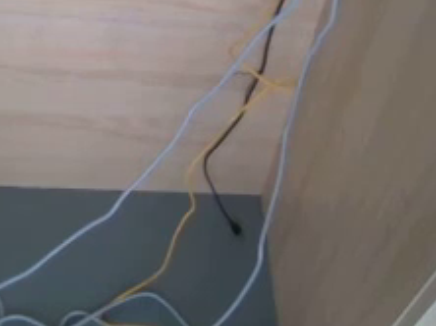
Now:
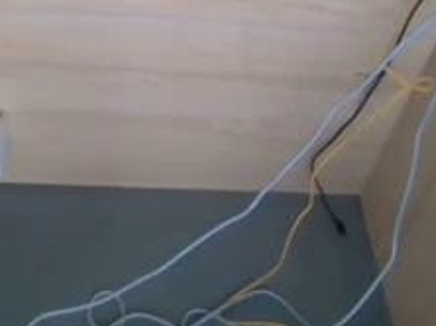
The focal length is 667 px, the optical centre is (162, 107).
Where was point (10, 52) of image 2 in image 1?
out of view
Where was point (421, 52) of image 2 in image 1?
[295, 50]
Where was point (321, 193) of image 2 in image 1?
[213, 193]
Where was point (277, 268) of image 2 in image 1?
[166, 270]
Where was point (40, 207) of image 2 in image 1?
out of view
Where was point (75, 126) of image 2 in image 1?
out of view
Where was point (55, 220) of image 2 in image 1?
out of view
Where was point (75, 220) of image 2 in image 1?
out of view
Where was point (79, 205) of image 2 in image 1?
out of view
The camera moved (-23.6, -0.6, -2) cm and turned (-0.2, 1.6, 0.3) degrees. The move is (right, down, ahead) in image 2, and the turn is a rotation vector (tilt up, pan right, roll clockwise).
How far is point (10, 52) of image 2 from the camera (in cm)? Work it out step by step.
Same point in image 1: out of view, so can't triangulate
Depth ≈ 104.6 cm
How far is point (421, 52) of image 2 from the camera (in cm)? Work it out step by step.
Same point in image 1: (295, 50)
Lens distortion: small
Corrected for the turn = (295, 50) rotated by (0.2, -1.6, -0.3) degrees = (275, 47)
Disparity in x = 275 - 421 = -146 px
Pixels from centre = 275 - 162 = 113 px
Depth = (focal length × move right - pixels from centre × move ahead) / disparity = (667 × (-23.6) - 113 × (-2)) / (-146) = (-15741.2 - (-226)) / (-146) = -15515.2 / (-146) = 106.3 cm
